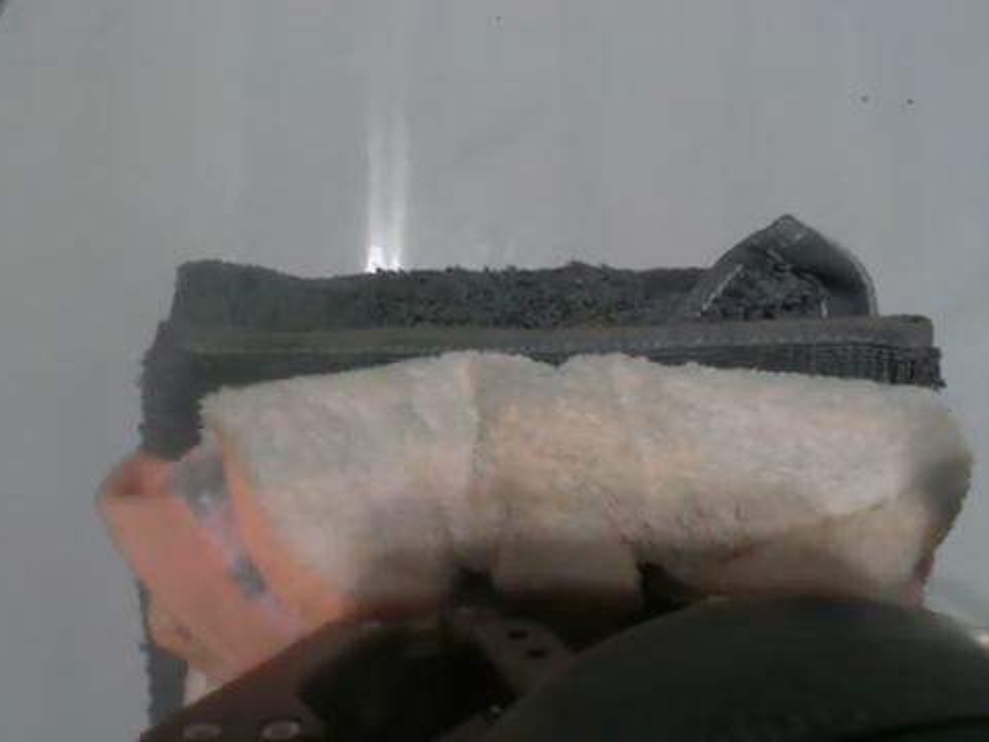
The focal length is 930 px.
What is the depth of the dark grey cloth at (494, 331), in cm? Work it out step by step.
Actual span: about 16.4 cm
Edges: (145, 364), (871, 296)
Apparent span = sqrt((871 - 145)^2 + (364 - 296)^2) = 729 px
Depth = focal length * actual span / apparent span = 930 * 16.4 / 729 = 20.9 cm
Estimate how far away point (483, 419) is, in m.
0.155
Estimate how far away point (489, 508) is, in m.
0.152
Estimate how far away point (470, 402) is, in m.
0.157
